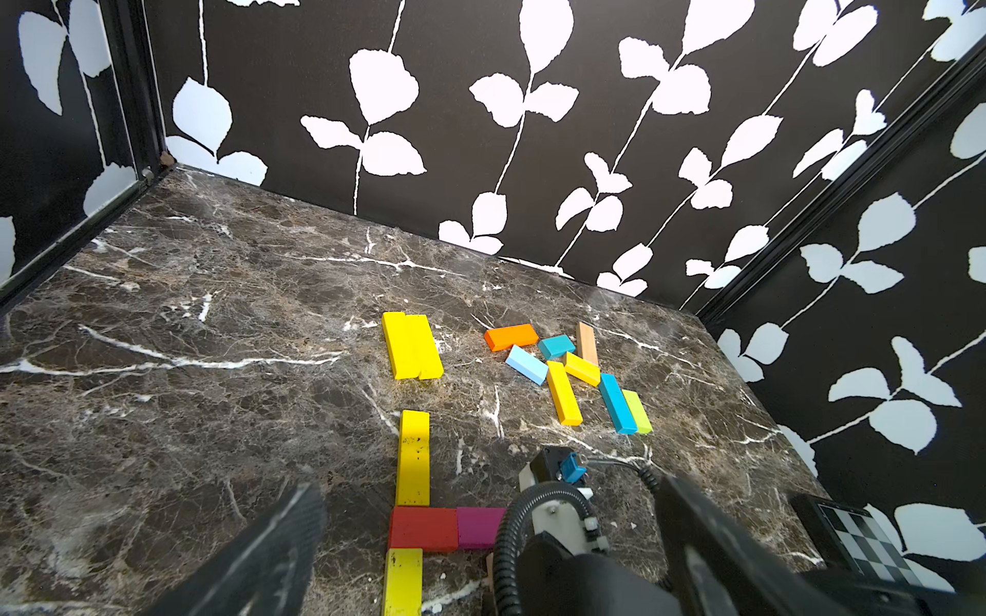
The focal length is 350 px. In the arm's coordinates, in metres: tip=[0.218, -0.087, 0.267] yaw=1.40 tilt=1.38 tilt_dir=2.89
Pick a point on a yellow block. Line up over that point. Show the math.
Yellow block: at (566, 407)
Going straight down, the gripper lands: below the picture
Offset right in the picture: about 0.223 m
Offset up in the picture: about 0.240 m
Picture right, in the arm's axes = (cos(yaw), sin(yaw)) = (cos(1.40), sin(1.40)) = (0.170, 0.985)
Picture up, in the arm's axes = (-sin(yaw), cos(yaw)) = (-0.985, 0.170)
Move = offset right * picture right + offset up * picture up = 0.223 * (0.170, 0.985) + 0.240 * (-0.985, 0.170) = (-0.198, 0.260) m
Goal = tip + move = (0.218, -0.087) + (-0.198, 0.260) = (0.020, 0.173) m
Distance to move = sqrt((-0.198)^2 + 0.260^2) = 0.327 m
Lined up before moving (within 0.02 m)? 0.327 >= 0.02, so no
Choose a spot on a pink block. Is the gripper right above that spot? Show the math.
Pink block: at (477, 518)
Going straight down, the gripper lands: below the picture
Offset right in the picture: about 0.095 m
Offset up in the picture: about 0.091 m
Picture right, in the arm's axes = (cos(yaw), sin(yaw)) = (cos(1.40), sin(1.40)) = (0.170, 0.985)
Picture up, in the arm's axes = (-sin(yaw), cos(yaw)) = (-0.985, 0.170)
Move = offset right * picture right + offset up * picture up = 0.095 * (0.170, 0.985) + 0.091 * (-0.985, 0.170) = (-0.073, 0.109) m
Goal = tip + move = (0.218, -0.087) + (-0.073, 0.109) = (0.145, 0.022) m
Distance to move = sqrt((-0.073)^2 + 0.109^2) = 0.131 m
Lined up (within 0.02 m)? 0.131 >= 0.02, so no
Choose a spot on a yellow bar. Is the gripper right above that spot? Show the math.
Yellow bar: at (416, 452)
Going straight down, the gripper lands: below the picture
Offset right in the picture: about 0.027 m
Offset up in the picture: about 0.139 m
Picture right, in the arm's axes = (cos(yaw), sin(yaw)) = (cos(1.40), sin(1.40)) = (0.170, 0.985)
Picture up, in the arm's axes = (-sin(yaw), cos(yaw)) = (-0.985, 0.170)
Move = offset right * picture right + offset up * picture up = 0.027 * (0.170, 0.985) + 0.139 * (-0.985, 0.170) = (-0.132, 0.050) m
Goal = tip + move = (0.218, -0.087) + (-0.132, 0.050) = (0.086, -0.037) m
Distance to move = sqrt((-0.132)^2 + 0.050^2) = 0.141 m
Lined up (within 0.02 m)? 0.141 >= 0.02, so no
